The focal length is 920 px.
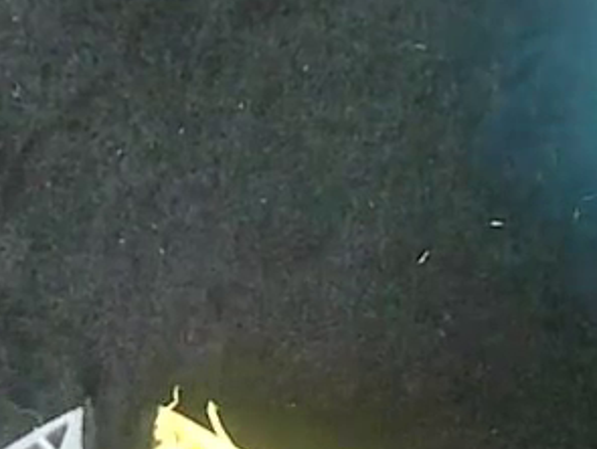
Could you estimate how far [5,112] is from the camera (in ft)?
0.512

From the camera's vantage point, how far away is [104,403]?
0.148m

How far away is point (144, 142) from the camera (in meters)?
0.159

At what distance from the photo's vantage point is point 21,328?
0.488 feet

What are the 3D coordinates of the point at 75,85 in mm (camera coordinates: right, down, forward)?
(-39, -24, 159)

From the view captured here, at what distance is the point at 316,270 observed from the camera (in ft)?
0.519

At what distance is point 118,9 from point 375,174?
53mm

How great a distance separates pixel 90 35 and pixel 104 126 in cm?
1.6

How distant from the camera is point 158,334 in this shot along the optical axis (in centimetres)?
15.2

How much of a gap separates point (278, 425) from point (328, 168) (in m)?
0.045

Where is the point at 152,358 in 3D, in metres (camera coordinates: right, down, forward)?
(-0.024, 0.022, 0.151)

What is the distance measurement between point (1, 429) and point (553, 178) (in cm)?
10.3

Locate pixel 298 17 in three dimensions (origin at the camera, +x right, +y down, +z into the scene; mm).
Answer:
(0, -36, 167)

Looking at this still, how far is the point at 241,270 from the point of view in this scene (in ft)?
0.514

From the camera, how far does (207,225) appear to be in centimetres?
15.7

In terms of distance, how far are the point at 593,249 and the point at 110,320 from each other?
3.29 inches

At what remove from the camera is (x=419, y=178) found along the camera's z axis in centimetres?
16.4

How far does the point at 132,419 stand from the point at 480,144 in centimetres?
7.6
